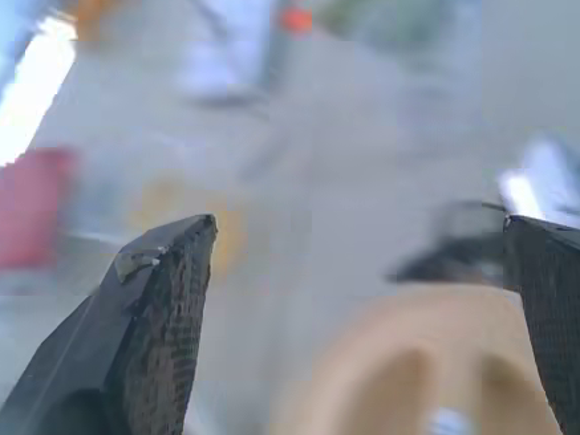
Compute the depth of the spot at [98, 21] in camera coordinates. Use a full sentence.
The estimated depth of the spot at [98, 21] from the camera is 67.0cm.
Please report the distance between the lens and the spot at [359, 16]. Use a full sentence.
The spot at [359, 16] is at a depth of 53.4cm.
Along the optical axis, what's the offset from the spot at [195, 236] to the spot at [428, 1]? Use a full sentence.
The extra depth of the spot at [428, 1] over the spot at [195, 236] is 41.4cm.
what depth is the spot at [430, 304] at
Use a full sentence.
From the viewpoint of this photo, the spot at [430, 304] is 21.5cm away.
